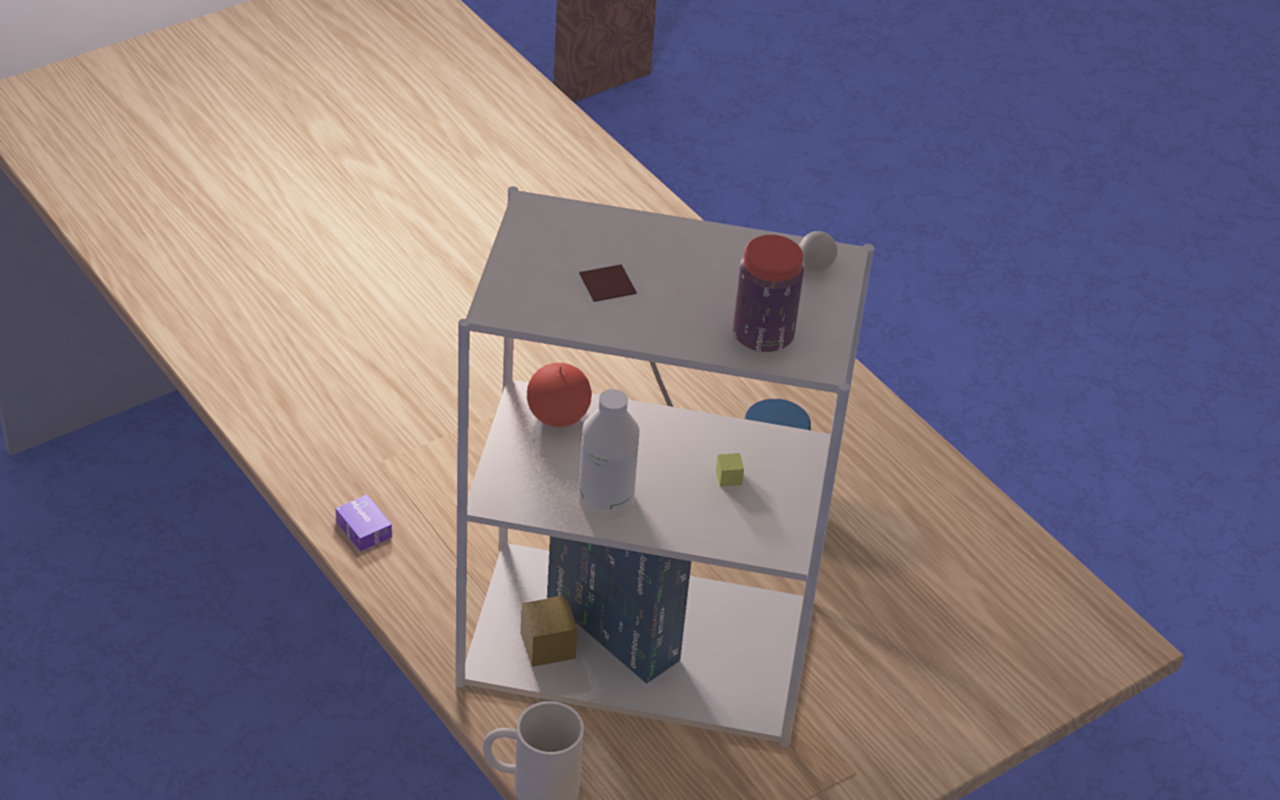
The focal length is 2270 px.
[INFO] spatial distance the mug @ (543, 752) to the block @ (548, 630): 21 cm
[INFO] lens-to-spot at (735, 658) distance: 266 cm
[INFO] depth gap the spot at (1038, 422) vs the block @ (548, 630): 150 cm
